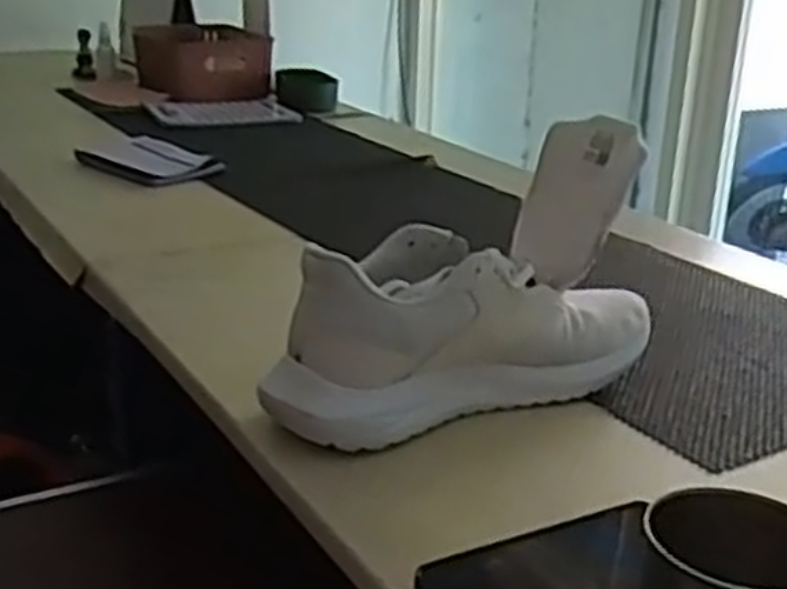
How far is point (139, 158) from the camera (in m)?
1.291
